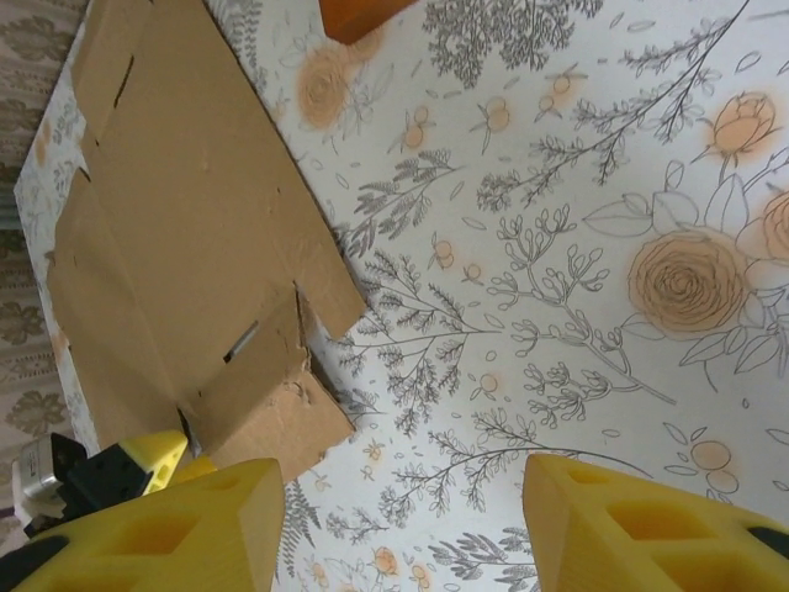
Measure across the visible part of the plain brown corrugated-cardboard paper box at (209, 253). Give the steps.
True size ≈ 30.8 cm
Edges: (193, 428), (228, 48)
Size in pixels = √((228 − 193)² + (428 − 48)²) = 382 px
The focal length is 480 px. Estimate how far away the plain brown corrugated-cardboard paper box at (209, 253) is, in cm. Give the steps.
Distance = focal length × true size / size in pixels = 480 × 30.8 / 382 = 38.7 cm
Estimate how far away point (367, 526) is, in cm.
30.2
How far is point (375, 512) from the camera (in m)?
0.30
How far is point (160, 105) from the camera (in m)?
0.41
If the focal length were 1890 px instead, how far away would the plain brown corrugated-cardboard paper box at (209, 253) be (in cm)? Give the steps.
Distance = focal length × true size / size in pixels = 1890 × 30.8 / 382 = 152.4 cm
